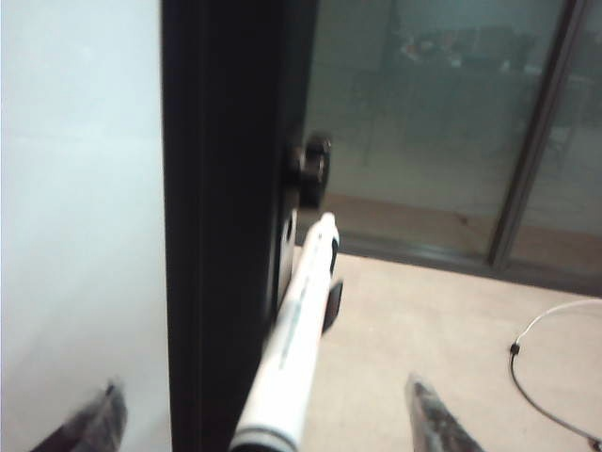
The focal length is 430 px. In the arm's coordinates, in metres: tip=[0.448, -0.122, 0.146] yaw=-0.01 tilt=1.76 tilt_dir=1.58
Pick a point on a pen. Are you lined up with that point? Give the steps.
Pen: at (296, 340)
Going straight down, the gripper lands at: (264, 404)
Error right in the image ≈ 0.006 m
Error up in the image ≈ 0.023 m
Image right, in the arm's axes = (cos(yaw), sin(yaw)) = (cos(-0.01), sin(-0.01)) = (1.000, -0.010)
Image up, in the arm's axes = (-sin(yaw), cos(yaw)) = (0.010, 1.000)
Move = error right × image right + error up × image up = 0.006 × (1.000, -0.010) + 0.023 × (0.010, 1.000) = (0.006, 0.023) m
New position = tip + move = (0.448, -0.122) + (0.006, 0.023) = (0.454, -0.099) m
Length of the move = √(0.006² + 0.023²) = 0.024 m
Lined up (within 0.02 m)? 0.024 ≥ 0.02, so no
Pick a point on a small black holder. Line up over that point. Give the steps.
Small black holder: at (331, 303)
Going straight down, the gripper lands at: (264, 404)
Error right in the image ≈ 0.017 m
Error up in the image ≈ 0.054 m
Image right, in the arm's axes = (cos(yaw), sin(yaw)) = (cos(-0.01), sin(-0.01)) = (1.000, -0.010)
Image up, in the arm's axes = (-sin(yaw), cos(yaw)) = (0.010, 1.000)
Move = error right × image right + error up × image up = 0.017 × (1.000, -0.010) + 0.054 × (0.010, 1.000) = (0.018, 0.054) m
New position = tip + move = (0.448, -0.122) + (0.018, 0.054) = (0.466, -0.068) m
Length of the move = √(0.018² + 0.054²) = 0.057 m
Lined up already (within 0.02 m)? 0.057 ≥ 0.02, so no
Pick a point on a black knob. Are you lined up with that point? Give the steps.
Black knob: at (310, 169)
Going straight down, the gripper lands at: (264, 404)
Error right in the image ≈ 0.004 m
Error up in the image ≈ 0.036 m
Image right, in the arm's axes = (cos(yaw), sin(yaw)) = (cos(-0.01), sin(-0.01)) = (1.000, -0.010)
Image up, in the arm's axes = (-sin(yaw), cos(yaw)) = (0.010, 1.000)
Move = error right × image right + error up × image up = 0.004 × (1.000, -0.010) + 0.036 × (0.010, 1.000) = (0.004, 0.036) m
New position = tip + move = (0.448, -0.122) + (0.004, 0.036) = (0.452, -0.086) m
Length of the move = √(0.004² + 0.036²) = 0.036 m
Lined up (within 0.02 m)? 0.036 ≥ 0.02, so no
